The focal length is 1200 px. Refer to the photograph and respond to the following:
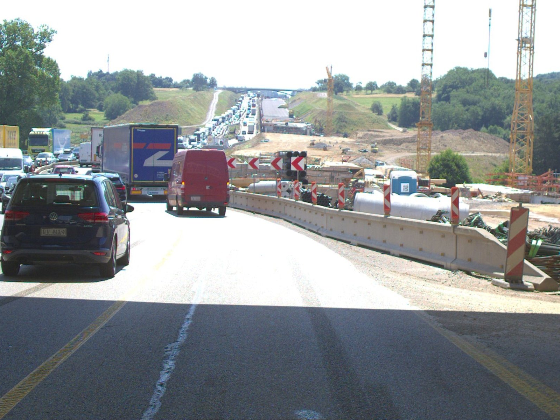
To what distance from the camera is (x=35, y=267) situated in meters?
18.2

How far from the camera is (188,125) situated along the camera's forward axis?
207 ft

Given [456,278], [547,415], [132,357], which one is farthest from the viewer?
[456,278]

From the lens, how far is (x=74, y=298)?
15929 millimetres

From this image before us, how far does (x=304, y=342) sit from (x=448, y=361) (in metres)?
1.73

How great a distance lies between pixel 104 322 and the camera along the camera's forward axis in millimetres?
13143

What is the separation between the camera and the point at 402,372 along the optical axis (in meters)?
9.99

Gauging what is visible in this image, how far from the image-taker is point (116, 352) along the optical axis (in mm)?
10925

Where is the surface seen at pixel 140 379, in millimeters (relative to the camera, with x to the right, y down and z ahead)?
(-1092, 1319, 9415)

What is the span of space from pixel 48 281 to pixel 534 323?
7.85m

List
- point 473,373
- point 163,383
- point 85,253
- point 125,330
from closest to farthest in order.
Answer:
1. point 163,383
2. point 473,373
3. point 125,330
4. point 85,253

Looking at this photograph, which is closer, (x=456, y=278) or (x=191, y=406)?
(x=191, y=406)

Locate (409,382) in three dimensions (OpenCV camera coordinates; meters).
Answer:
(1.02, 1.34, 9.38)

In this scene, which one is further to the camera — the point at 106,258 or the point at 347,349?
the point at 106,258

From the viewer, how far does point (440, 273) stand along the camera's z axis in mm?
21039

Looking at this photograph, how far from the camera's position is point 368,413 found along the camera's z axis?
8193mm

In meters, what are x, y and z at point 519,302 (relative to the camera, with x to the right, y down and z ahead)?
(3.20, 1.22, 16.02)

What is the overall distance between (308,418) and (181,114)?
182 feet

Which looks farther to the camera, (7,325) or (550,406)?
(7,325)

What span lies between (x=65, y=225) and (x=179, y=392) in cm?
923

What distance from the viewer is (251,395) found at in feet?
28.6

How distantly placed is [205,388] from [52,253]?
9101 millimetres

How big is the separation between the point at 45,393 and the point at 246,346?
2.97 metres
